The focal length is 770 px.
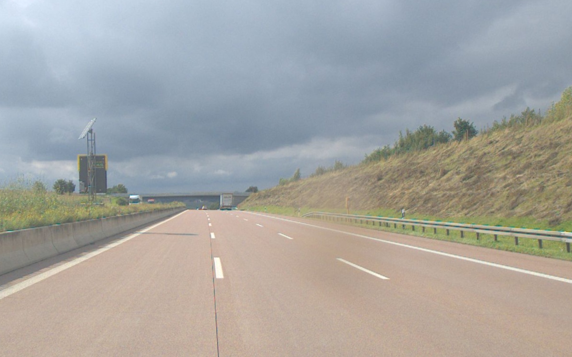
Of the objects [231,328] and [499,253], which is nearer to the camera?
[231,328]

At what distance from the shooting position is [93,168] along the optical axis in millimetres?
38902

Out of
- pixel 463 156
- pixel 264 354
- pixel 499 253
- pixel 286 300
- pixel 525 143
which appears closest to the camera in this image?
pixel 264 354

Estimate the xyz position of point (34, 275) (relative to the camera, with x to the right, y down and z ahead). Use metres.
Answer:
(-5.16, 1.91, 15.50)

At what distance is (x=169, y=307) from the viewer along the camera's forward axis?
11009 millimetres

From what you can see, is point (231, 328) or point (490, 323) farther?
point (490, 323)

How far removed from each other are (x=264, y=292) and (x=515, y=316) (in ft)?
14.0

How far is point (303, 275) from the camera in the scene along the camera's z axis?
1618 cm

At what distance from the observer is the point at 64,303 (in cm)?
1125

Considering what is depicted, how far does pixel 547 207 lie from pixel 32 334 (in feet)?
105

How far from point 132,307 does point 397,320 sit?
147 inches

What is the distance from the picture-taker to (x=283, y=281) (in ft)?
49.0

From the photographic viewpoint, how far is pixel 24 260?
57.9 feet

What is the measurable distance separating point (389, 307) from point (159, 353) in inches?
184

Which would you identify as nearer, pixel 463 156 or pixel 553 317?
pixel 553 317

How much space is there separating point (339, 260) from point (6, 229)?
27.6 feet

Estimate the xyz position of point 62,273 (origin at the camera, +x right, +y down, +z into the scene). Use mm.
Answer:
(-4699, 1902, 15891)

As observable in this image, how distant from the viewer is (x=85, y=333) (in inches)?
343

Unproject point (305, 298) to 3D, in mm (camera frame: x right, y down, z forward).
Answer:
(312, 1841, 12302)

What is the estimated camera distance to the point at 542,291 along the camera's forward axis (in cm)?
1387

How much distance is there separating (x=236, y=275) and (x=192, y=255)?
5908mm

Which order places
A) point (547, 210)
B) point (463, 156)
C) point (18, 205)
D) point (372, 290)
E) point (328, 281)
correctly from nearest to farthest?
point (372, 290)
point (328, 281)
point (18, 205)
point (547, 210)
point (463, 156)

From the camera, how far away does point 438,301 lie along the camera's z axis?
1223cm
